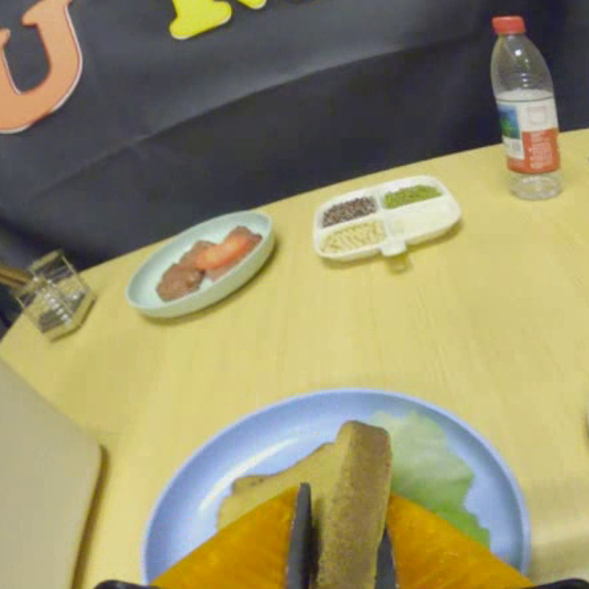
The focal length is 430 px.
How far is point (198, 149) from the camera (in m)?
0.679
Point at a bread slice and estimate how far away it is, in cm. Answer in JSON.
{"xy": [337, 518], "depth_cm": 10.6}
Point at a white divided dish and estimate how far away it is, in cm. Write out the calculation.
Location: (390, 228)
Edges: (313, 236), (457, 203)
Apparent span = sqrt((457 - 313)**2 + (236 - 203)**2) = 148 px
Real span ~ 16.5 cm
Depth = focal length * real span / apparent span = 430 * 16.5 / 148 = 47.9 cm
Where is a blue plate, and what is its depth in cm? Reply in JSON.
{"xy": [272, 438], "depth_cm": 24.4}
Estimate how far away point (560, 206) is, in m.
0.420
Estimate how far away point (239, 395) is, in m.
0.317
